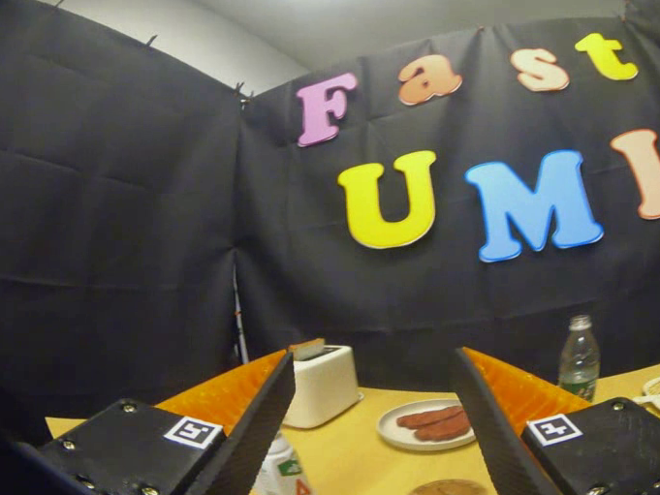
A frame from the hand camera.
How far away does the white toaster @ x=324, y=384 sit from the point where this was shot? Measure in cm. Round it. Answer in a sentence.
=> The camera is 54 cm from the white toaster @ x=324, y=384.
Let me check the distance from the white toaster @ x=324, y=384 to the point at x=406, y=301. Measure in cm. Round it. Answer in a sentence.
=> The distance is about 38 cm.
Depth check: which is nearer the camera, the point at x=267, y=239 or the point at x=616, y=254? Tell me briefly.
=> the point at x=616, y=254
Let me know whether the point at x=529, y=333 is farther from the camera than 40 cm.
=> yep
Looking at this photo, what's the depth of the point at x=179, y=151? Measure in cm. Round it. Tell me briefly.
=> Close to 97 cm.
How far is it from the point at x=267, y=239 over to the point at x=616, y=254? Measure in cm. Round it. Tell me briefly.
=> About 106 cm.
